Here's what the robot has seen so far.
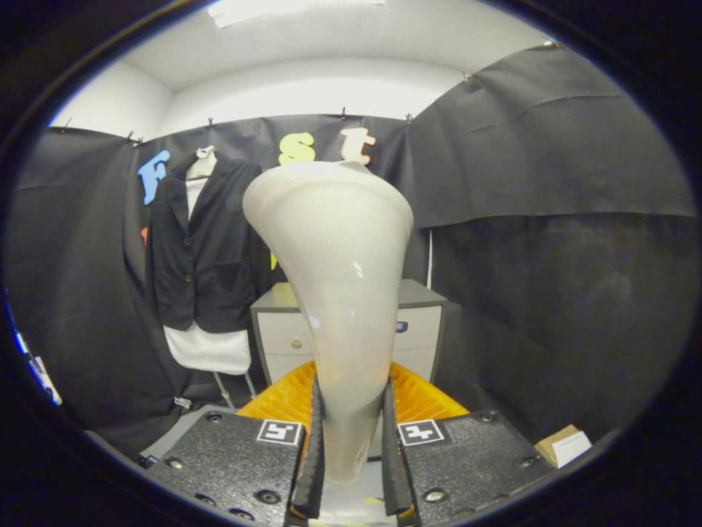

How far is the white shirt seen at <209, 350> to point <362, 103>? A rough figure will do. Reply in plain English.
As the crow flies, the white shirt seen at <209, 350> to point <362, 103> is 1650mm.
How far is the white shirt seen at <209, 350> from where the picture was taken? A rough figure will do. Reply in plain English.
The estimated depth of the white shirt seen at <209, 350> from the camera is 616mm.
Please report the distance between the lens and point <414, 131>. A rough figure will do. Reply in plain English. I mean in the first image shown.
Relative to the camera, point <414, 131> sits at a depth of 1072mm.
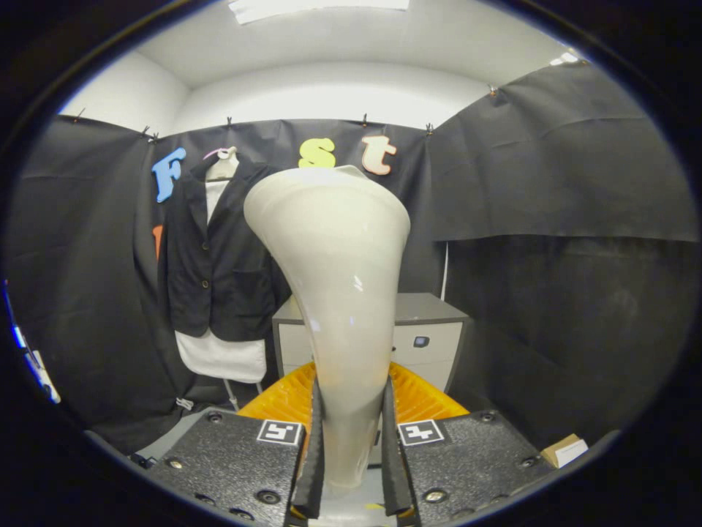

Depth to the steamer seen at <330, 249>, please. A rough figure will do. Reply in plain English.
The distance from the camera to the steamer seen at <330, 249> comes out to 112mm.
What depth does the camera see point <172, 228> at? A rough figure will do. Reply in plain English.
Measured from the camera, point <172, 228> is 598mm away.
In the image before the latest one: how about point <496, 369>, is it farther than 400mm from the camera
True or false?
True.
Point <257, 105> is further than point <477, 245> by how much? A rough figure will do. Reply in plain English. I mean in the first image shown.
The distance from the camera to point <257, 105> exceeds that to point <477, 245> by 204mm.
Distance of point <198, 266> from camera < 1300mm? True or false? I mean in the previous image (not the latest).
True.
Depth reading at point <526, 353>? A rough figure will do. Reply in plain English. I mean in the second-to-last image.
Point <526, 353> has a depth from the camera of 580mm.
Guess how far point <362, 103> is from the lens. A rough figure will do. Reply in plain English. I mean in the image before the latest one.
Point <362, 103> has a depth from the camera of 1138mm.
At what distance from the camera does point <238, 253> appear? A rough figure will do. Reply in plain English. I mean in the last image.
In camera coordinates, point <238, 253> has a depth of 642mm.
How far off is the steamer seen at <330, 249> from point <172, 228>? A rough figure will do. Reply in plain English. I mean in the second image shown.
The estimated distance from the steamer seen at <330, 249> to point <172, 228> is 765mm.
